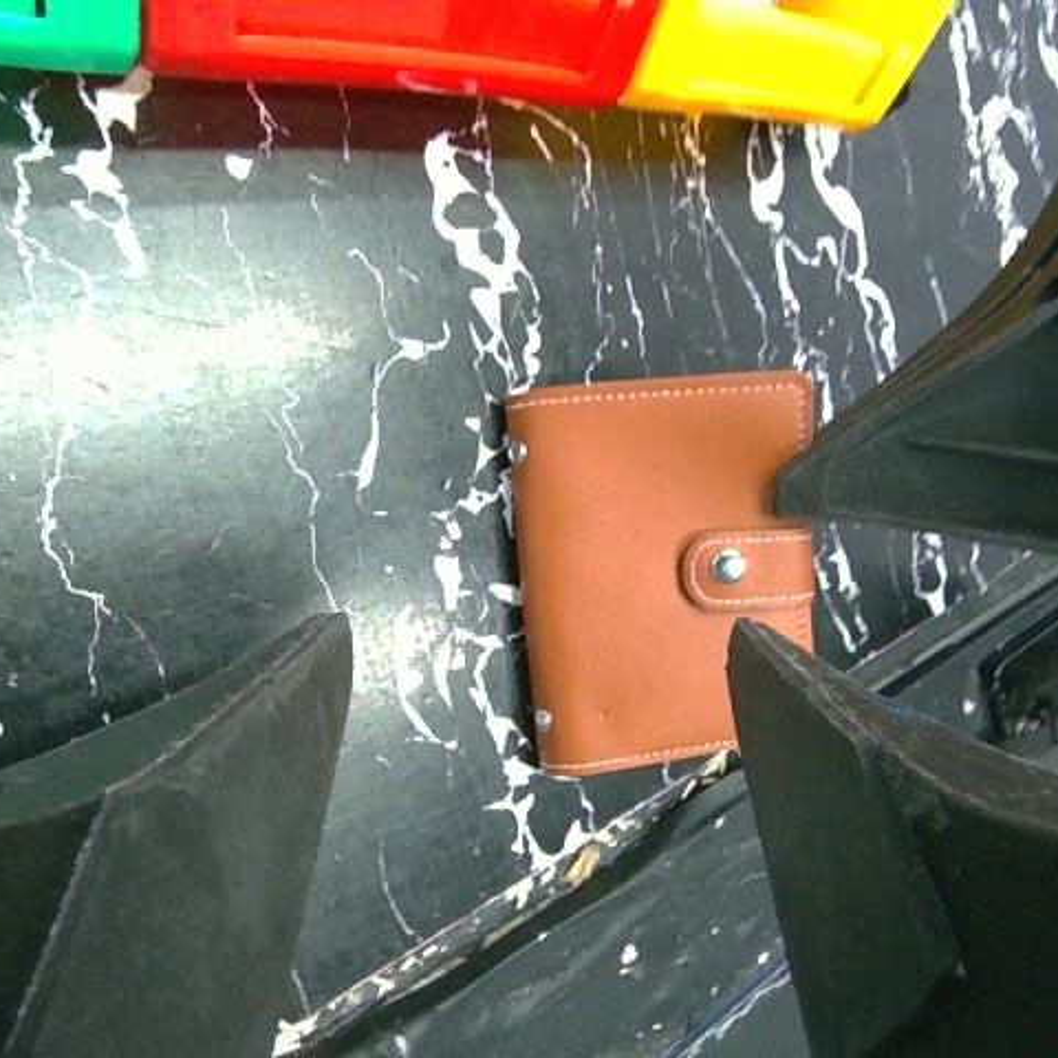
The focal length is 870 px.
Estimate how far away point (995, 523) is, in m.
0.217
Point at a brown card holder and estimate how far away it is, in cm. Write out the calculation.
Position in the image: (640, 479)
Edges: (657, 382), (685, 758)
Apparent size = sqrt((685 - 657)**2 + (758 - 382)**2) = 377 px
Real size ~ 10.3 cm
Distance from the camera = focal length * real size / apparent size = 870 * 10.3 / 377 = 23.8 cm
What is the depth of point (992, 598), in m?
0.396
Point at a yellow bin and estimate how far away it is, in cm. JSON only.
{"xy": [792, 60], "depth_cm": 25.2}
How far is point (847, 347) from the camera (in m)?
0.334
